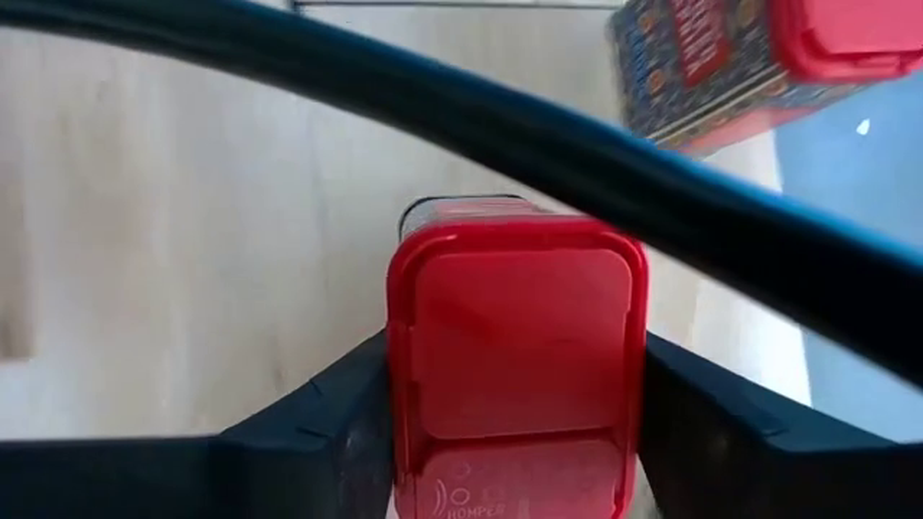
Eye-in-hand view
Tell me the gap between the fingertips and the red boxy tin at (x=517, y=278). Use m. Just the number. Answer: 0.034
